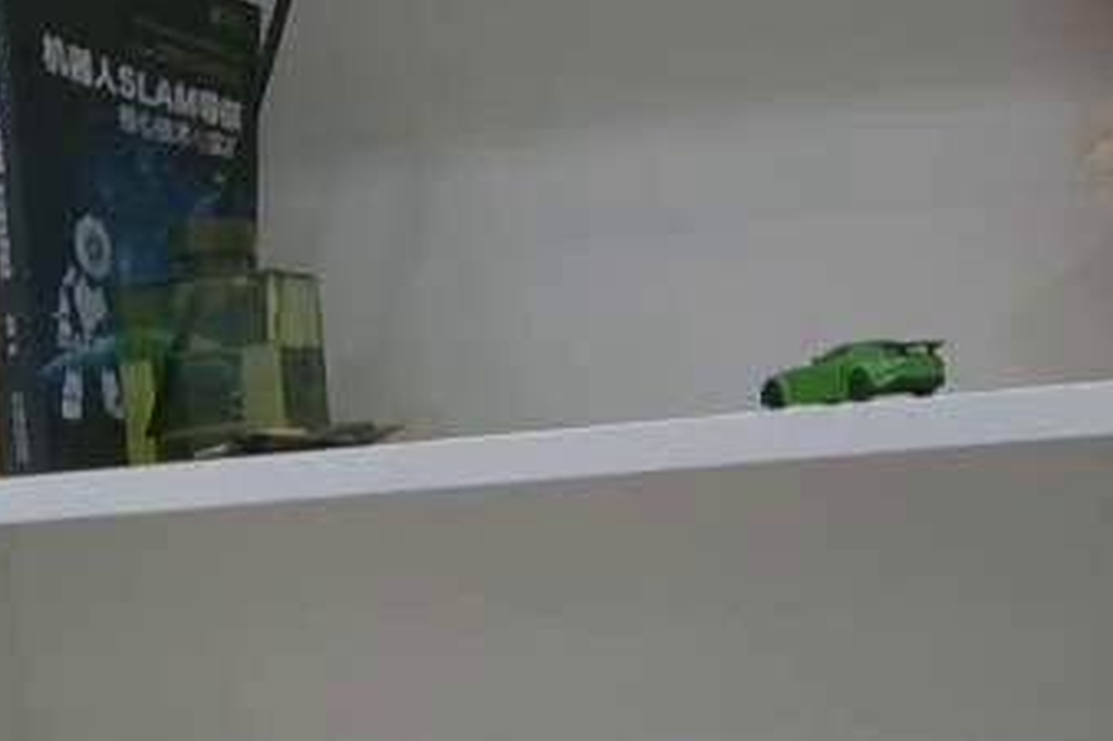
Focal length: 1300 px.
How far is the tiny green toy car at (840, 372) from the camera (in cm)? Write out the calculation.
Physical span ~ 7.0 cm
Opposite edges: (773, 377), (944, 365)
Span in the image = sqrt((944 - 773)**2 + (377 - 365)**2) = 171 px
Depth = focal length * physical span / span in the image = 1300 * 7.0 / 171 = 53.2 cm
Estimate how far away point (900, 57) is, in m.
0.671
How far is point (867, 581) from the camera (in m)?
0.690
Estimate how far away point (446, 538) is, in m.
0.734
